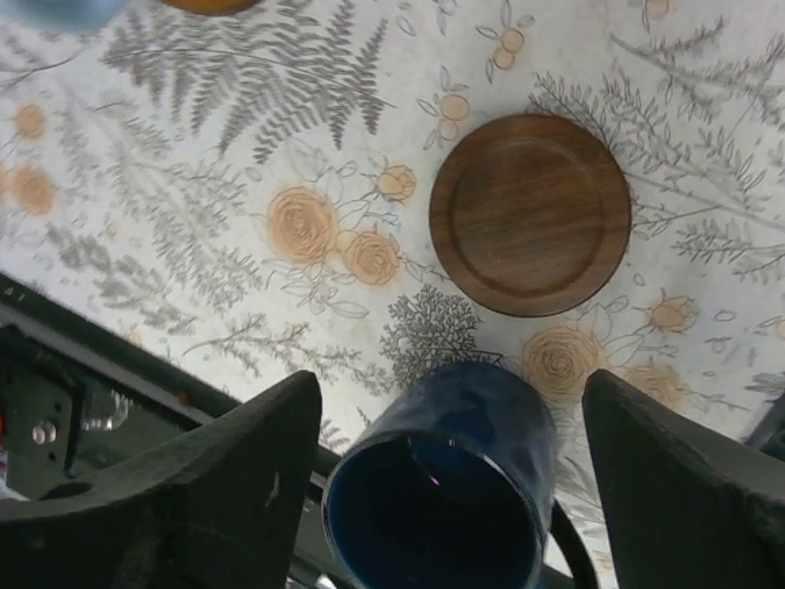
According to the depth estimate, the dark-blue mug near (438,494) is 30.4 centimeters from the camera.
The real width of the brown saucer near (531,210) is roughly 8.9 centimeters.
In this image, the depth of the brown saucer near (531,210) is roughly 25.9 centimeters.
